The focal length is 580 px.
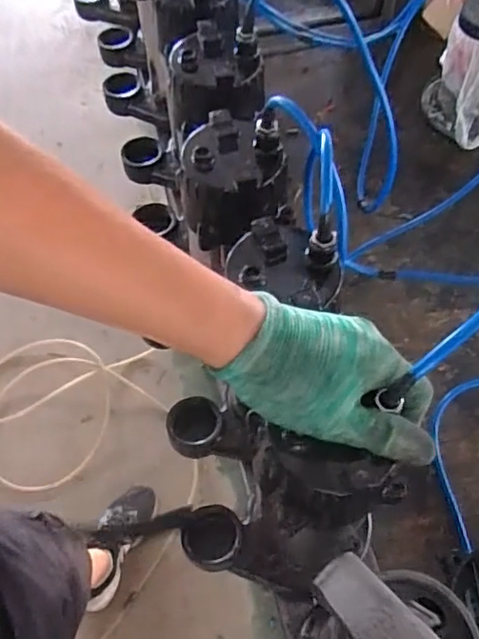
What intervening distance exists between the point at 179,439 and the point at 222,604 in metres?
0.871

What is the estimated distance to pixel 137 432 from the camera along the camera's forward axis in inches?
58.97

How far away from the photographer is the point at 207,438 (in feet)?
1.825

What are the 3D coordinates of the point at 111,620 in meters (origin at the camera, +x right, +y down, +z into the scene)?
(-0.289, 0.683, 1.244)

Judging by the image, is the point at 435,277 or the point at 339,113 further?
the point at 339,113

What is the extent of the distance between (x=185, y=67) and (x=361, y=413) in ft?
1.296

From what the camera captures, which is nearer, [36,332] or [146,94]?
[146,94]

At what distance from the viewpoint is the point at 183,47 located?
0.590 meters

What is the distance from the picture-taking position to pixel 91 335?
1.641m

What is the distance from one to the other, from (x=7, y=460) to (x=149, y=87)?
3.288ft

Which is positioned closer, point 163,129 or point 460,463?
point 460,463

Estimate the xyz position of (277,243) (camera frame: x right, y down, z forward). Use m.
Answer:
(0.028, -0.053, 0.429)

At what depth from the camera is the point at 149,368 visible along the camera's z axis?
5.197ft

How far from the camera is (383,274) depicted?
705 millimetres

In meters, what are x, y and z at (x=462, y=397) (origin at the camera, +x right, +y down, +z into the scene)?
(0.245, 0.087, 0.617)

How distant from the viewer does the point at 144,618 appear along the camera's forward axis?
1.254 meters

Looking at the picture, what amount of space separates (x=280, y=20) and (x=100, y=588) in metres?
1.119

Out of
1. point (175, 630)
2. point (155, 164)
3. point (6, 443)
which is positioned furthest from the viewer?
point (6, 443)

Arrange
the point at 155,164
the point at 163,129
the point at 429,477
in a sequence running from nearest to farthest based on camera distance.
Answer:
the point at 429,477, the point at 155,164, the point at 163,129

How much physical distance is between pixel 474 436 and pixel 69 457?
113.6 centimetres

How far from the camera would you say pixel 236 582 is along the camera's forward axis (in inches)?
50.08

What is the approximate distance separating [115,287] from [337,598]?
0.206m

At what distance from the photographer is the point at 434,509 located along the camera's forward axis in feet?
1.812
